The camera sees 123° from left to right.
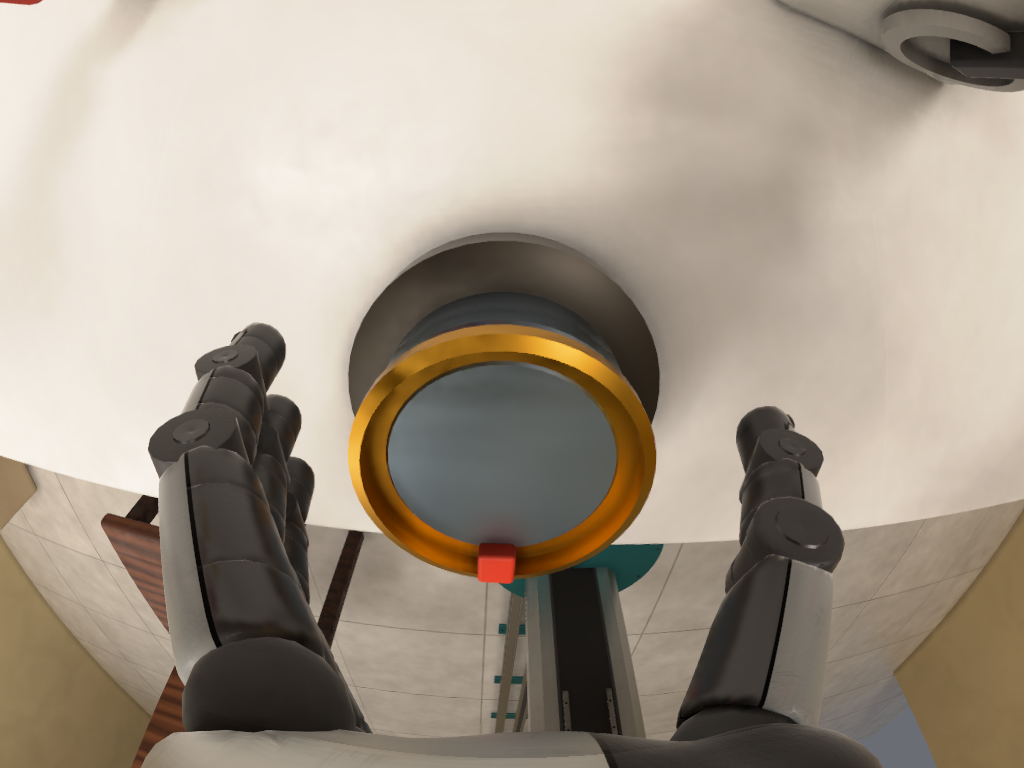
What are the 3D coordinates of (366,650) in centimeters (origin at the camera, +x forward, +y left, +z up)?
(171.7, 60.9, -111.6)

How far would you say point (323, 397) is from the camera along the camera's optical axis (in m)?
0.251

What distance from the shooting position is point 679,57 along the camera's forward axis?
17.0 cm

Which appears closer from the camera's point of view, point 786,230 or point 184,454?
point 184,454

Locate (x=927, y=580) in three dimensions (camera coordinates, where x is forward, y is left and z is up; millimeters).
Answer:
(1688, -2203, -1042)

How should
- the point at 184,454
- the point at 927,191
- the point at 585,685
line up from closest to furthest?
1. the point at 184,454
2. the point at 927,191
3. the point at 585,685

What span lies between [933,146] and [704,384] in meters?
0.210

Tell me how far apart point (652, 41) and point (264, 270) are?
21.7 cm

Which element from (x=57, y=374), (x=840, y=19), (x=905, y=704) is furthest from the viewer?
(x=905, y=704)

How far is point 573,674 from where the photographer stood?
2.703 ft

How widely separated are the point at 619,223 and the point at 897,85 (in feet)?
0.621

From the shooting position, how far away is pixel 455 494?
18.5 centimetres

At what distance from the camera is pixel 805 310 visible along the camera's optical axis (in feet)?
0.743

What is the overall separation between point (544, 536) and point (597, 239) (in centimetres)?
13.6

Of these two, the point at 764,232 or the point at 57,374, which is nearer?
the point at 764,232

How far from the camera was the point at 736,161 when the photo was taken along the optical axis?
0.630 ft

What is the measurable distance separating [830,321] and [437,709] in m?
2.495

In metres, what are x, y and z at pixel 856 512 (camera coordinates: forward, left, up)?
(0.302, -0.275, -0.103)

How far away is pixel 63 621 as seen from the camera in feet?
6.617

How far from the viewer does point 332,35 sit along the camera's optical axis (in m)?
0.164

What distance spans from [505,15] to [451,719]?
271.2 centimetres

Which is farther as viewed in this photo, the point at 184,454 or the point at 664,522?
the point at 664,522

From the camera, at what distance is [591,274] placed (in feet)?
0.644
